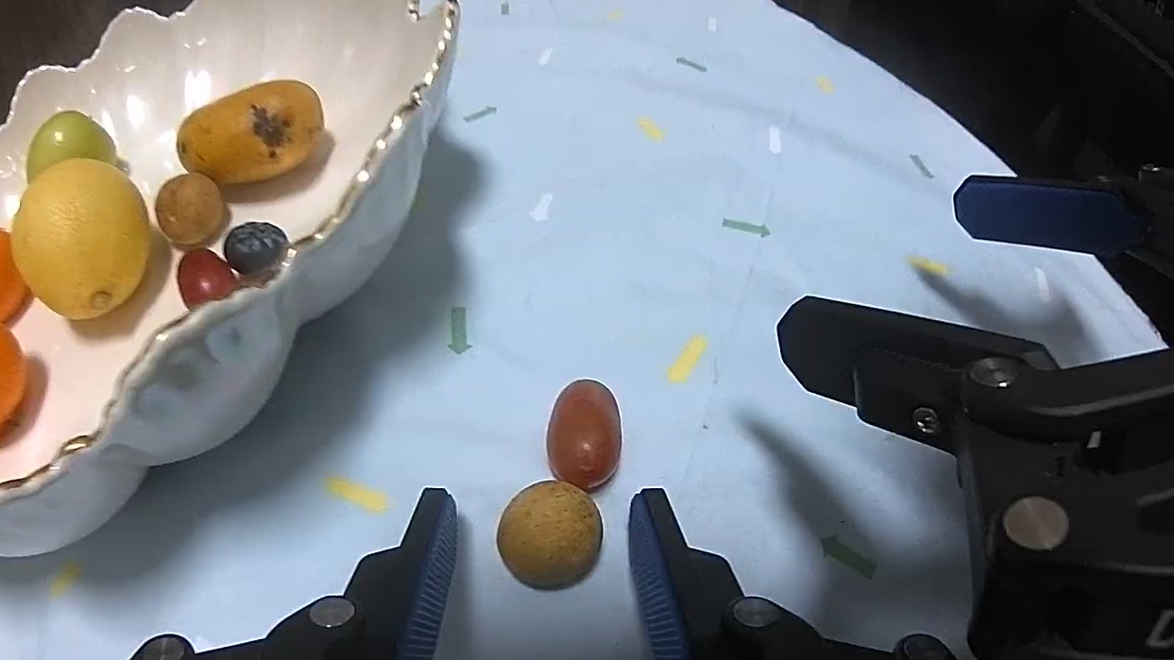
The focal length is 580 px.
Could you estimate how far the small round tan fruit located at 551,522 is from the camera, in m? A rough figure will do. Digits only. 0.11
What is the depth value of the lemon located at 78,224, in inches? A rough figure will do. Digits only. 5
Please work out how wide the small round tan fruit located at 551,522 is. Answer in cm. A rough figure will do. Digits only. 2
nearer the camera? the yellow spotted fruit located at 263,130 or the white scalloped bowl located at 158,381 white scalloped bowl
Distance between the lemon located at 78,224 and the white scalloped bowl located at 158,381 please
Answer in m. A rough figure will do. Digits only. 0.11
